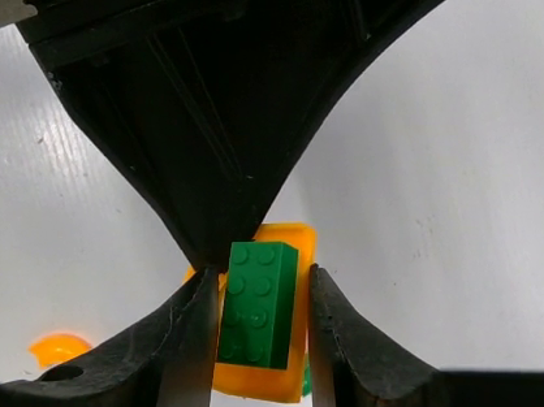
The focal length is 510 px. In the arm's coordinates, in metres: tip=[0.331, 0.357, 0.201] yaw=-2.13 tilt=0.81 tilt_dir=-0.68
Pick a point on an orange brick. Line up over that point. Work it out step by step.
Orange brick: at (277, 380)
Spot straight below the gripper: (263, 279)
Error right in the image: about 0.002 m
Error up in the image: about -0.024 m
Image right, in the arm's axes = (cos(yaw), sin(yaw)) = (cos(-2.13), sin(-2.13)) = (-0.531, -0.848)
Image up, in the arm's axes = (-sin(yaw), cos(yaw)) = (0.848, -0.531)
Move = error right * image right + error up * image up = 0.002 * (-0.531, -0.848) + (-0.024) * (0.848, -0.531) = (-0.021, 0.011) m
Goal = tip + move = (0.331, 0.357) + (-0.021, 0.011) = (0.310, 0.368) m
Distance to move = sqrt((-0.021)^2 + 0.011^2) = 0.024 m
Lined up already (within 0.02 m)? 0.024 >= 0.02, so no
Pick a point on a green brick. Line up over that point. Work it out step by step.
Green brick: at (257, 303)
Spot straight below the gripper: (263, 279)
Error right in the image: about -0.003 m
Error up in the image: about -0.003 m
Image right, in the arm's axes = (cos(yaw), sin(yaw)) = (cos(-2.13), sin(-2.13)) = (-0.531, -0.848)
Image up, in the arm's axes = (-sin(yaw), cos(yaw)) = (0.848, -0.531)
Move = error right * image right + error up * image up = -0.003 * (-0.531, -0.848) + (-0.003) * (0.848, -0.531) = (-0.001, 0.004) m
Goal = tip + move = (0.331, 0.357) + (-0.001, 0.004) = (0.330, 0.361) m
Distance to move = sqrt((-0.001)^2 + 0.004^2) = 0.004 m
Lined up already (within 0.02 m)? 0.004 < 0.02, so yes
